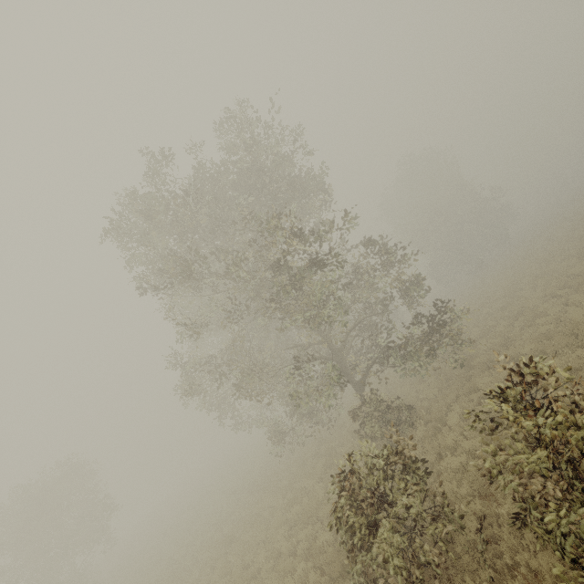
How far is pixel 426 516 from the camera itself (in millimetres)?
5996

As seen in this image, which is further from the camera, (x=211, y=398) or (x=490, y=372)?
(x=211, y=398)

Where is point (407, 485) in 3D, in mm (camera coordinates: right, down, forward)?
(2417, 4060, 6113)

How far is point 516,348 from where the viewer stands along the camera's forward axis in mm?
11938

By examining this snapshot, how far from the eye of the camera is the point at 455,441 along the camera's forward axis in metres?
9.91

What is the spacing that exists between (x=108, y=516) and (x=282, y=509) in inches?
850

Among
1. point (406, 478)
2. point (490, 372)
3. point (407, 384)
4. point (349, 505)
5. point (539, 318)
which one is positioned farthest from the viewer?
point (407, 384)

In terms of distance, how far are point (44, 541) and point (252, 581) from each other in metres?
23.9

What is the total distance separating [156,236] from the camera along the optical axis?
13289mm

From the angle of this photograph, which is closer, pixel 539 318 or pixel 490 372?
pixel 490 372

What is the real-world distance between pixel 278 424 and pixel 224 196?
1446cm

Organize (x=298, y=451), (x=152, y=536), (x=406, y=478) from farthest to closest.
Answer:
1. (x=152, y=536)
2. (x=298, y=451)
3. (x=406, y=478)

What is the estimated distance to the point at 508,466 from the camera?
14.5ft

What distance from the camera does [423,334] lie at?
1320cm

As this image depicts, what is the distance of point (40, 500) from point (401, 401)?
30.1 metres

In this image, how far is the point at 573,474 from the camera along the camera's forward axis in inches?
155

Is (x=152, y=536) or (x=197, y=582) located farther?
(x=152, y=536)

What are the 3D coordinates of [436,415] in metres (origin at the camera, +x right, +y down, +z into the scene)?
(5.77, 4.93, 11.65)

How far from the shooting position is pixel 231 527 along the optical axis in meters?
16.6

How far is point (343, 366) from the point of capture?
1562 centimetres

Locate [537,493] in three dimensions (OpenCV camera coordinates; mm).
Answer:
(3898, 3190, 4629)
